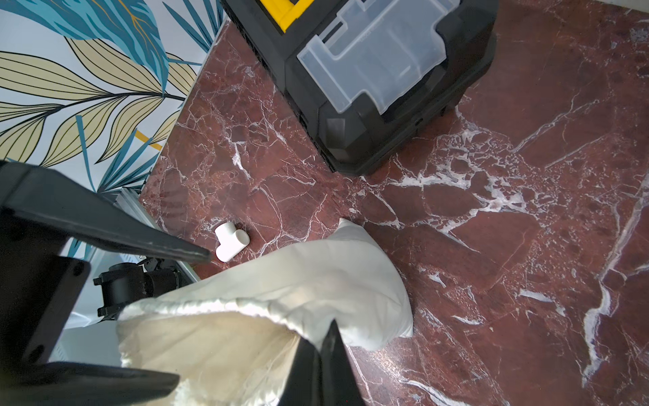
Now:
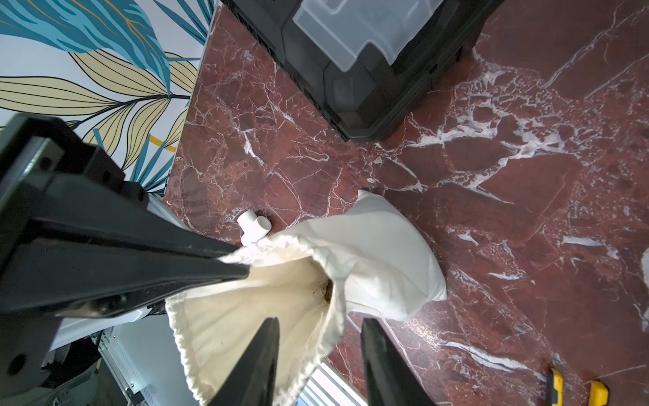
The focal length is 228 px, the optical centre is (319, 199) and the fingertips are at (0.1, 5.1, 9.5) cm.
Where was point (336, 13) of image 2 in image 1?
[338, 60]
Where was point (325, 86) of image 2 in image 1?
[319, 122]
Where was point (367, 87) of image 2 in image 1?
[357, 130]
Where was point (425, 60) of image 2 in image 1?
[412, 113]
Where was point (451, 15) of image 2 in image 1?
[438, 81]
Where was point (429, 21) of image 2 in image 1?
[418, 83]
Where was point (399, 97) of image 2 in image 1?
[386, 142]
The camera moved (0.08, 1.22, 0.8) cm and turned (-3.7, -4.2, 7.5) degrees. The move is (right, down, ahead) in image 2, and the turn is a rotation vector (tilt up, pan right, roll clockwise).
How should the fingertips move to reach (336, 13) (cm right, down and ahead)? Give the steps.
In image 1: (338, 60)
Lens distortion: small, but non-square pixels can throw off triangulation
Estimated depth: about 20.4 cm
Right of the camera: about 1.6 cm
Down from the camera: about -15.5 cm
Offset = (right, down, depth) - fingertips = (1.6, -15.5, 20.4) - (0.1, 5.1, 9.5) = (1.5, -20.6, 10.9) cm
Between the fingers? no
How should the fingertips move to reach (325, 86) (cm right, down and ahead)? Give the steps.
In image 1: (319, 122)
Lens distortion: small, but non-square pixels can throw off triangulation
Estimated depth: about 22.0 cm
Right of the camera: about 0.6 cm
Down from the camera: about -10.2 cm
Offset = (right, down, depth) - fingertips = (0.6, -10.2, 22.0) - (0.1, 5.1, 9.5) = (0.5, -15.3, 12.5) cm
Between the fingers? no
